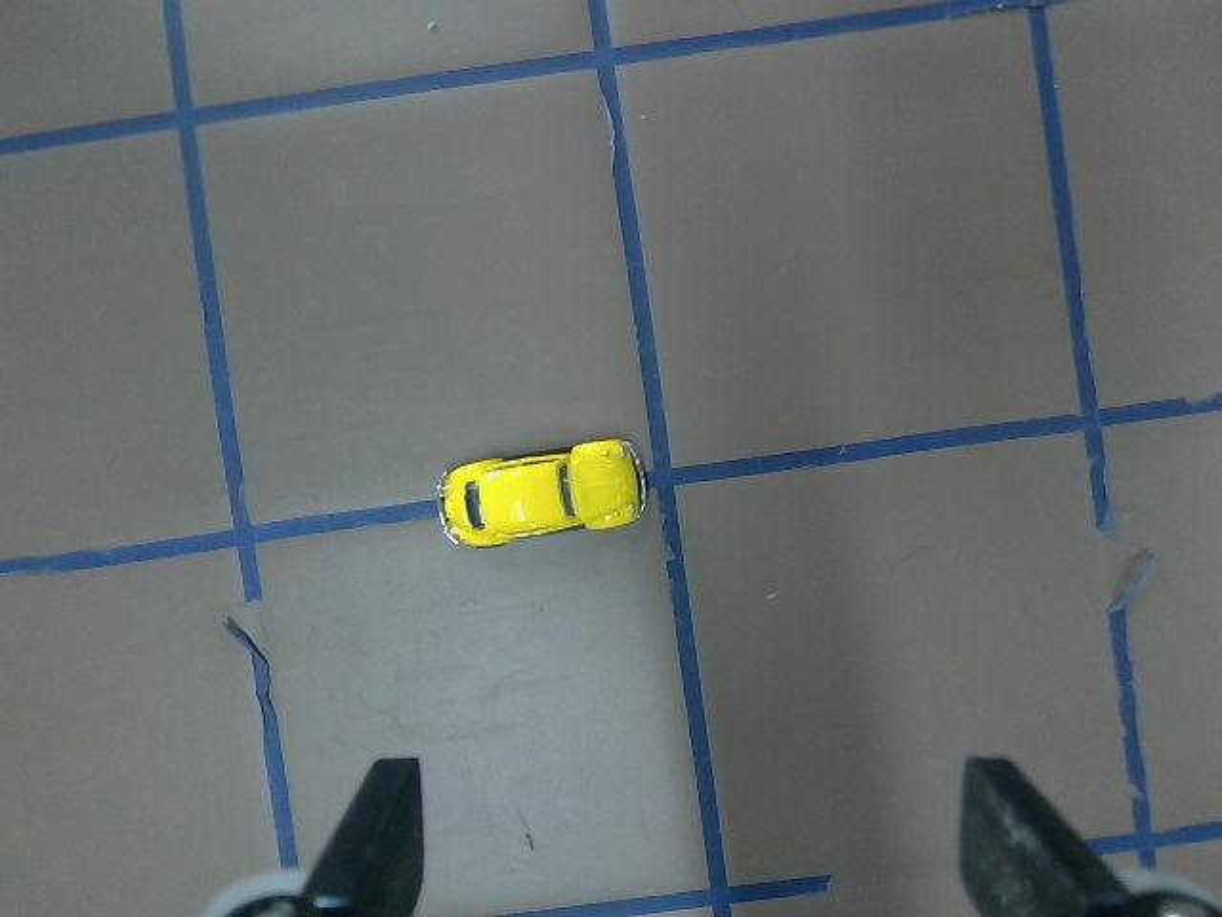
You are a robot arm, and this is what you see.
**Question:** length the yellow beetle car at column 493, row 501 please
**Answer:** Around 11.3 cm long.

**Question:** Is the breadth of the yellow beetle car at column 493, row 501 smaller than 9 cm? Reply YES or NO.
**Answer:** YES.

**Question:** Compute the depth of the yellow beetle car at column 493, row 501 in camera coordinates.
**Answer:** Depth: 46.2 cm.

